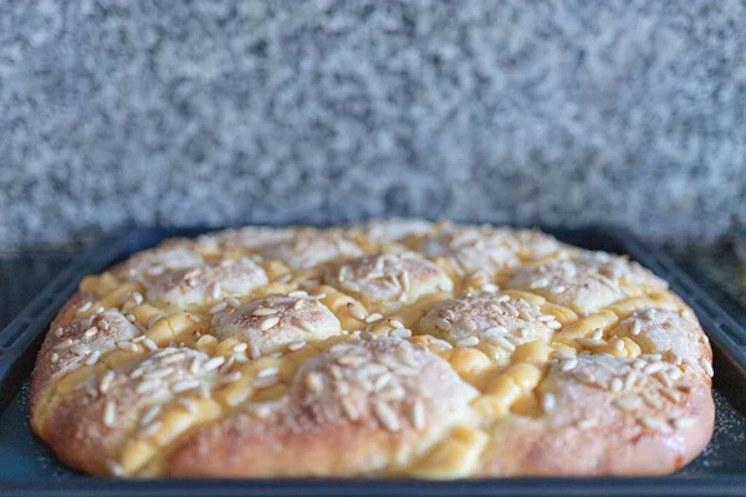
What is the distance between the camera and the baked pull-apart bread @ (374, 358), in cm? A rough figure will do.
roughly 48 centimeters
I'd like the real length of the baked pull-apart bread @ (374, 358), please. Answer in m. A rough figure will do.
roughly 0.31 meters
